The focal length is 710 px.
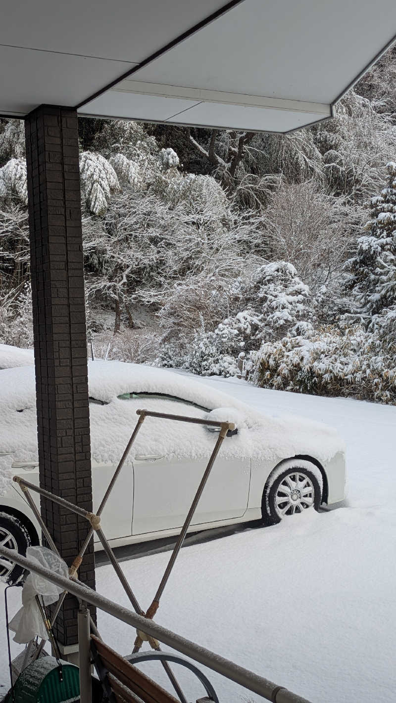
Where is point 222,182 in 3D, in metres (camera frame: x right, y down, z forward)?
(0.74, -5.22, 21.80)

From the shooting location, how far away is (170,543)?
5320 mm

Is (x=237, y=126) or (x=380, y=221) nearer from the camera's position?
(x=237, y=126)

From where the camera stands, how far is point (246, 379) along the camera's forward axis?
15234 mm

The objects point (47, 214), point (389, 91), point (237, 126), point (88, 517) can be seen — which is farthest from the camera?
point (389, 91)

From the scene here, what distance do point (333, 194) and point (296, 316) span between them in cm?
740

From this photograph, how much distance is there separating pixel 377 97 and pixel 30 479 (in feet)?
71.5

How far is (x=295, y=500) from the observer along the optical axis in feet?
18.3

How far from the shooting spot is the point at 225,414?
210 inches

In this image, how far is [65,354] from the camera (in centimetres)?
368

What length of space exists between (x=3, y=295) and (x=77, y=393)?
50.4 feet

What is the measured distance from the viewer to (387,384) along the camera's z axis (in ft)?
41.3

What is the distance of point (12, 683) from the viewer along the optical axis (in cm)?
258

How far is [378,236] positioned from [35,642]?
13867 millimetres

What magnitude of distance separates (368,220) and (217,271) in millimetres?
4526

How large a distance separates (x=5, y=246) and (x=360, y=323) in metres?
9.58

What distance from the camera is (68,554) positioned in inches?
146

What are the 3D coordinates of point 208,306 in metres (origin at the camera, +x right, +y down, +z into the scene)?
(0.26, -1.12, 17.50)

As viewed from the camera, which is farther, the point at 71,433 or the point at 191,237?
the point at 191,237

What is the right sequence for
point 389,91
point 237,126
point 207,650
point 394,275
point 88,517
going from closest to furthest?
point 207,650, point 88,517, point 237,126, point 394,275, point 389,91

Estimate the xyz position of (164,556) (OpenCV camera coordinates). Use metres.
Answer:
(-0.24, 1.44, 4.96)

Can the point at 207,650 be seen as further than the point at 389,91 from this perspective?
No

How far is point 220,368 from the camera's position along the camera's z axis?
15.9 metres
